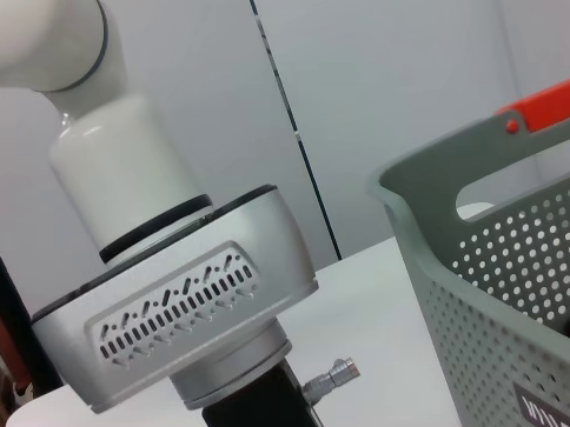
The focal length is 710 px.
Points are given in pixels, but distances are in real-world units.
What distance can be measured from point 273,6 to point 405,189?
440 mm

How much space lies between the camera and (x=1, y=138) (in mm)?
802

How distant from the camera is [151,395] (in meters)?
0.686

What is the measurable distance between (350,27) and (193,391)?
2.005 ft

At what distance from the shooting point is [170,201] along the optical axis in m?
0.334

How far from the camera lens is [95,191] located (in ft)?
1.099

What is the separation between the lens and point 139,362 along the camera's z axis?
0.988ft

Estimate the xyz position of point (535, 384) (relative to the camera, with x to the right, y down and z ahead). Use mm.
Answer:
(113, 77, 326)

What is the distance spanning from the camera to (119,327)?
0.980 feet

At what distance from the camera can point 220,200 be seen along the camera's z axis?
0.885 m

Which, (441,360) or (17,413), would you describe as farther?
(17,413)

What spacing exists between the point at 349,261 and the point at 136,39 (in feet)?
1.153

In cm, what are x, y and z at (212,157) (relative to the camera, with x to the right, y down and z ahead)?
(-8.8, -6.9, 86.6)

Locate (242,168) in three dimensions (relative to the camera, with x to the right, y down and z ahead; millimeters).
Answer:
(-53, -55, 876)

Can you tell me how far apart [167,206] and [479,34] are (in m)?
0.626

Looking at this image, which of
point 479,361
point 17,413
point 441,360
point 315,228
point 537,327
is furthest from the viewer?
point 315,228

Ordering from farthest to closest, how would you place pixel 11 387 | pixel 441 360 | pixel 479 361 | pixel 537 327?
pixel 11 387
pixel 441 360
pixel 479 361
pixel 537 327

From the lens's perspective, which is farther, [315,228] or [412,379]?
[315,228]

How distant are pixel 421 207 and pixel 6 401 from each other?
82.30 inches

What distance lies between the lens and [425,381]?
553 mm

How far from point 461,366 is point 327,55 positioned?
0.522 m

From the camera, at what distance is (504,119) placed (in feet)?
1.586
